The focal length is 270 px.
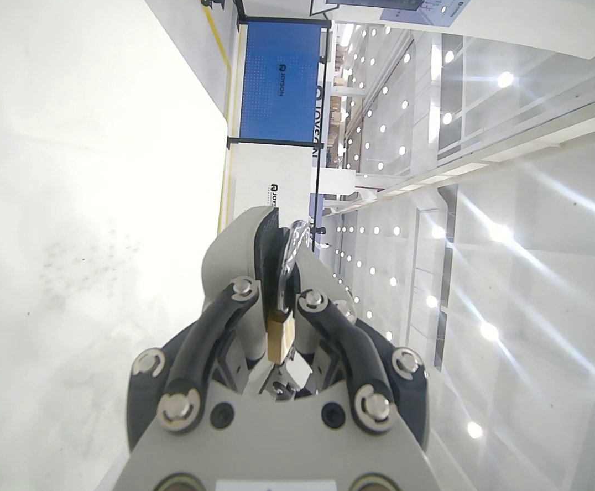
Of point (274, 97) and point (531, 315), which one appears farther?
point (531, 315)

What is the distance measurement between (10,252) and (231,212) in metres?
2.978

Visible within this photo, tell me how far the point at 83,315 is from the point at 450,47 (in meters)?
6.325

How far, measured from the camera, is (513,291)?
393.2cm

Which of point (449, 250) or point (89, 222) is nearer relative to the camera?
point (89, 222)

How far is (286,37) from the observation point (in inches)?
107.84

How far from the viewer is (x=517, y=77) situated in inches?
141.89

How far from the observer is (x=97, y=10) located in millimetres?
202

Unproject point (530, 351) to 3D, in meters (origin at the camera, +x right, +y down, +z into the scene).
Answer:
(3.239, 1.479, 3.687)

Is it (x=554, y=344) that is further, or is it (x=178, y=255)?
(x=554, y=344)

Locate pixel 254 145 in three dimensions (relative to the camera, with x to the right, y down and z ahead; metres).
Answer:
(-0.487, -1.138, 2.944)

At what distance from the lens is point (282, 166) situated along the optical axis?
2.969m

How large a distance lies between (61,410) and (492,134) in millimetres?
5370

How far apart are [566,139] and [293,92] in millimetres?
3788

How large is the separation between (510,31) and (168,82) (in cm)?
373.0

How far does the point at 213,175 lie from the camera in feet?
1.990

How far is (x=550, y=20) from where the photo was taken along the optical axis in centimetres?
221.7

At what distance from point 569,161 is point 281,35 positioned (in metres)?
4.024

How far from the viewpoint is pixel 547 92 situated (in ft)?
10.878

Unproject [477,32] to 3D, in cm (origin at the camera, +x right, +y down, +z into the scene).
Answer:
(190.7, -223.3, 259.9)

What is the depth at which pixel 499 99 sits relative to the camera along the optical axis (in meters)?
3.907

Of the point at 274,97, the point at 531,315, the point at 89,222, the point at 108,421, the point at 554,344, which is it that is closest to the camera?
the point at 89,222

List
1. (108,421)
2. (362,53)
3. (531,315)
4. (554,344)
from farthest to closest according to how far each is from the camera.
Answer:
(362,53) > (531,315) > (554,344) > (108,421)
